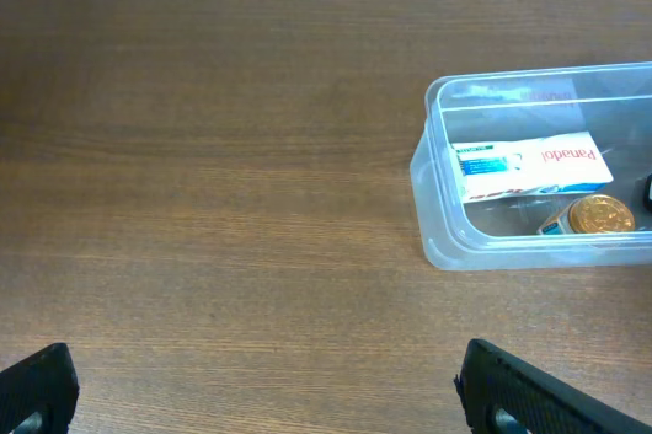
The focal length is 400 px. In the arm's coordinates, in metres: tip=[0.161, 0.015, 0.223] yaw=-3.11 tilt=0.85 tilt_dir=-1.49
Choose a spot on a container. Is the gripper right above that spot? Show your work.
Container: at (507, 106)
Going straight down, the gripper lands at: (286, 378)
Gap right in the picture ≈ 0.177 m
Gap up in the picture ≈ 0.202 m
Picture right, in the arm's axes = (cos(yaw), sin(yaw)) = (cos(-3.11), sin(-3.11)) = (-1.000, -0.032)
Picture up, in the arm's axes = (-sin(yaw), cos(yaw)) = (0.032, -1.000)
Move = gap right × picture right + gap up × picture up = 0.177 × (-1.000, -0.032) + 0.202 × (0.032, -1.000) = (-0.171, -0.208) m
Goal = tip + move = (0.161, 0.015) + (-0.171, -0.208) = (-0.010, -0.193) m
Distance to move = √((-0.171)² + (-0.208)²) = 0.269 m
Lined up (within 0.02 m)? 0.269 ≥ 0.02, so no
